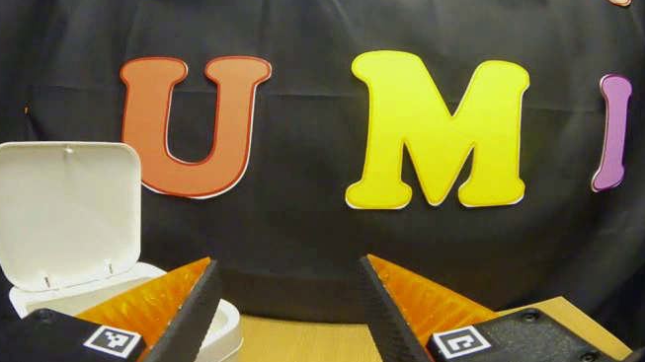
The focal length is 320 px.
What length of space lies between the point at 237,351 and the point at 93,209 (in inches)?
8.82

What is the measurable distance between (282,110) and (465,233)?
39.7 centimetres

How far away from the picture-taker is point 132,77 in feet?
1.624

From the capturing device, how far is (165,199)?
0.519 metres

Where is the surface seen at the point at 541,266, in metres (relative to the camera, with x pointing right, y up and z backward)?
(0.461, -0.229, -0.530)

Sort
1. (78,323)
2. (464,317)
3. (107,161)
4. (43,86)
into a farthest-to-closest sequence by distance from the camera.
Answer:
(43,86) → (107,161) → (464,317) → (78,323)

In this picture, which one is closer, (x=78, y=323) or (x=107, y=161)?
(x=78, y=323)

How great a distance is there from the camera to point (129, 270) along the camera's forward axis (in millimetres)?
329

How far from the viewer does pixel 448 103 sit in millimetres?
482

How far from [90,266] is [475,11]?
2.445 feet

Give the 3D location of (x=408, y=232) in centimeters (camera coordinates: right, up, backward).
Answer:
(14.6, -10.3, -52.0)

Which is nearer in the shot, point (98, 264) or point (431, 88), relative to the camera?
point (98, 264)

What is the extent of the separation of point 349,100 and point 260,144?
16.7cm

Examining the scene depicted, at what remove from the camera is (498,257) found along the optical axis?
515 millimetres

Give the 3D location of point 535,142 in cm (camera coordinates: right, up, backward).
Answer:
(38.6, 6.0, -47.2)

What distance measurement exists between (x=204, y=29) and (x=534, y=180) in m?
0.689

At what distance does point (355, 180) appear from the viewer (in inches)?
20.02

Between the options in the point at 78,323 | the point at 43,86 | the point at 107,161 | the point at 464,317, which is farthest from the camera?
the point at 43,86

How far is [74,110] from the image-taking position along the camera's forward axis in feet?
1.594

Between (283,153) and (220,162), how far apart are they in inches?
4.35

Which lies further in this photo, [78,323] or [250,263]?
[250,263]

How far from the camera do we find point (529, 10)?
448mm

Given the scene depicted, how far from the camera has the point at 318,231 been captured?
0.528 m
